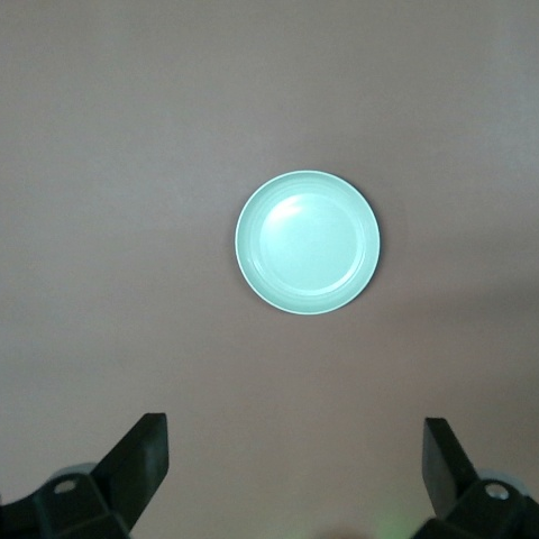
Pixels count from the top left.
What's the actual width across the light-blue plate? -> 19.9cm
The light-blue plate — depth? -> 61.7cm
